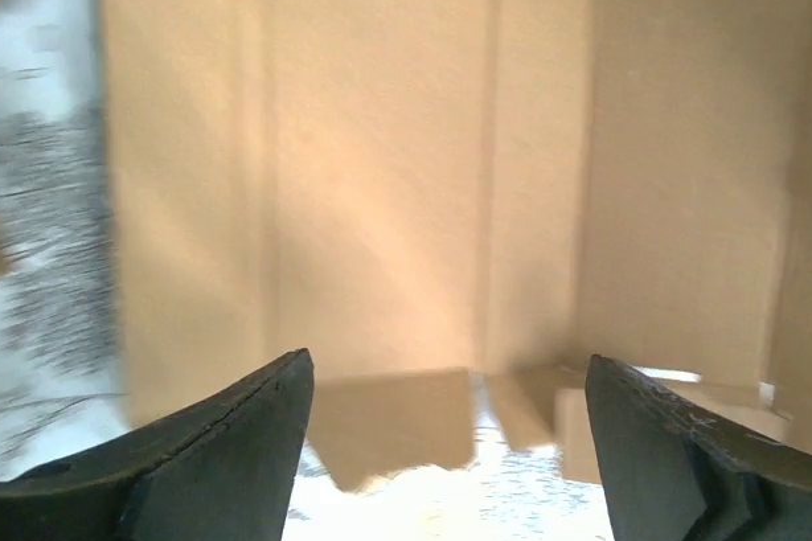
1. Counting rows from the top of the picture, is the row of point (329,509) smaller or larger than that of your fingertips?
The row number is larger for point (329,509).
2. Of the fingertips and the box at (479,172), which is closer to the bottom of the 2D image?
The fingertips are nearer the bottom of the 2D image than the box at (479,172).
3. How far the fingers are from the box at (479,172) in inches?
I'd put it at 4.8 in.
